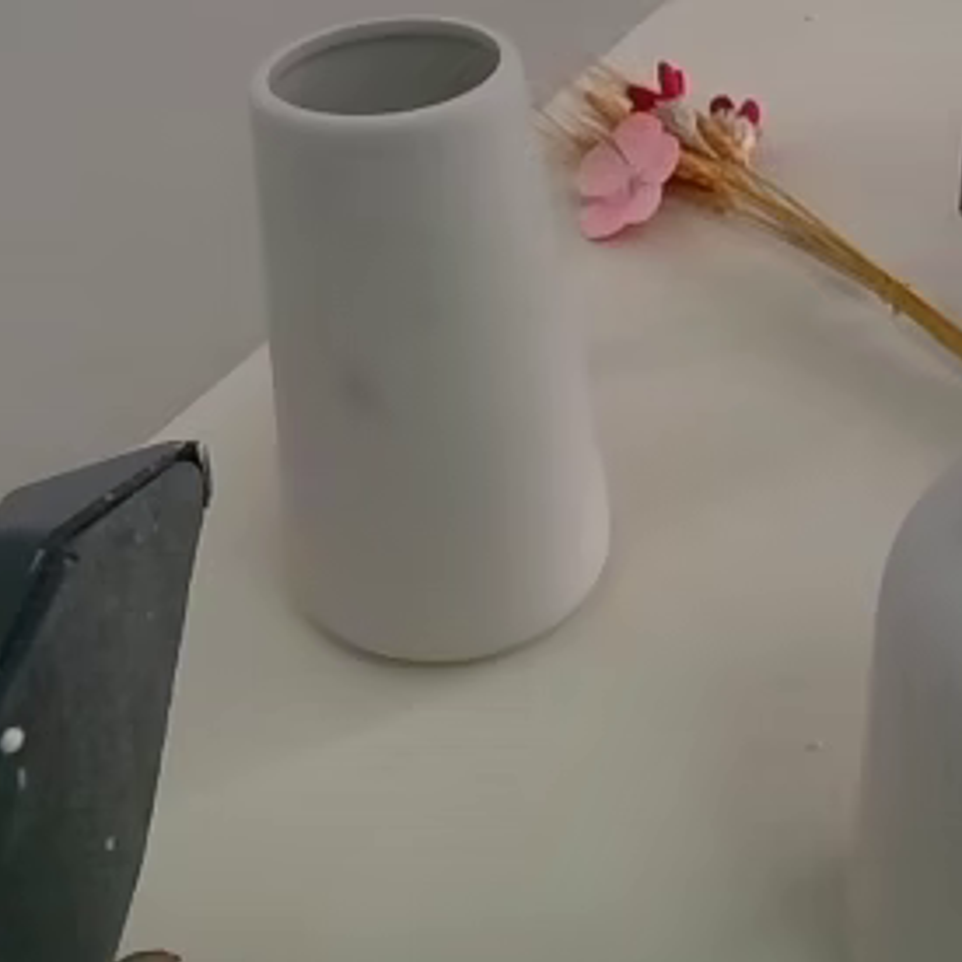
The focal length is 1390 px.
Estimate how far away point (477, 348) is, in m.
0.295
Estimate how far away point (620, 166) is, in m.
0.503
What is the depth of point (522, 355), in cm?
30.4
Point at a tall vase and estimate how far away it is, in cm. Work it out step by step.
Pixel: (435, 425)
Edge pixels: (401, 24), (458, 658)
Apparent size = √((458 - 401)² + (658 - 24)²) = 637 px
Physical size ≈ 14.8 cm
Depth = focal length × physical size / apparent size = 1390 × 14.8 / 637 = 32.3 cm
